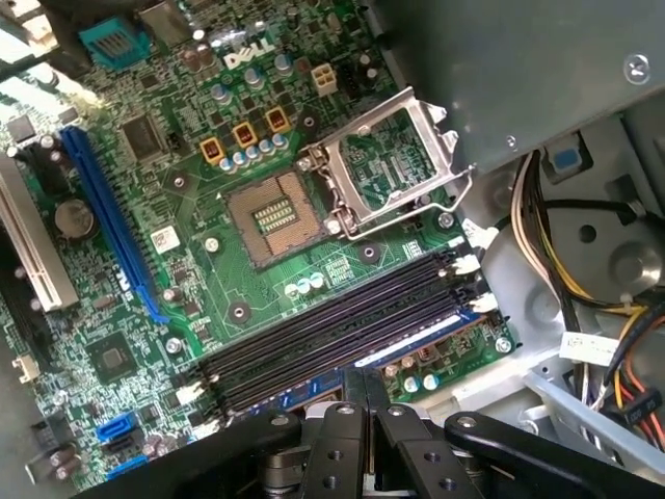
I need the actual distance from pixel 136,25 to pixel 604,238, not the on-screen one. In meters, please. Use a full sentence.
Measured point to point, pixel 136,25 and pixel 604,238 are 0.267 meters apart.
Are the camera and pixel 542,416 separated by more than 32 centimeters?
No.
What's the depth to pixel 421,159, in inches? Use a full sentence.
Measured from the camera, pixel 421,159 is 8.4 inches away.
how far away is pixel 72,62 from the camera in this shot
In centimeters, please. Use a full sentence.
The camera sees pixel 72,62 at a depth of 20.3 centimeters.
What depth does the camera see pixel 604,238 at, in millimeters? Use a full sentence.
Measured from the camera, pixel 604,238 is 224 millimeters away.
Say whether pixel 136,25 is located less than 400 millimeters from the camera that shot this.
Yes.
